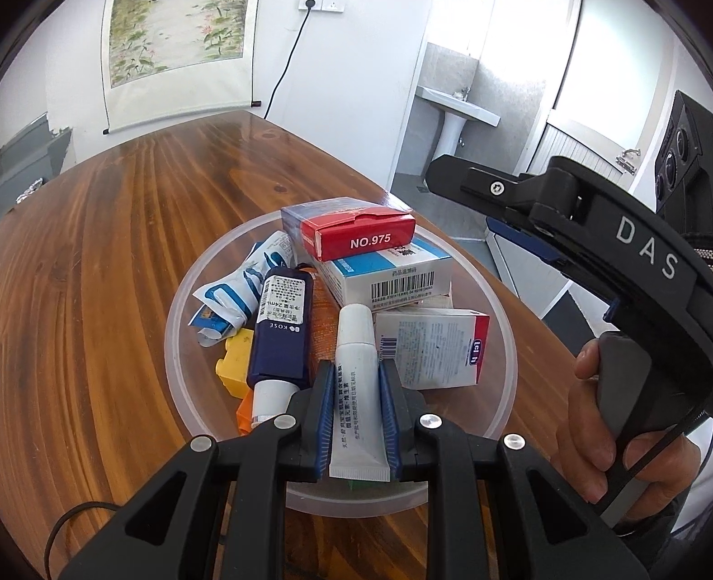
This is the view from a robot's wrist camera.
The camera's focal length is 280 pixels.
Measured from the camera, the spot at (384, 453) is 8.2 cm away.
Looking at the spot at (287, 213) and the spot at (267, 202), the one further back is the spot at (267, 202).
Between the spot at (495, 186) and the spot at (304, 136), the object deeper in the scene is the spot at (304, 136).
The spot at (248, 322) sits 14.5 cm from the camera.
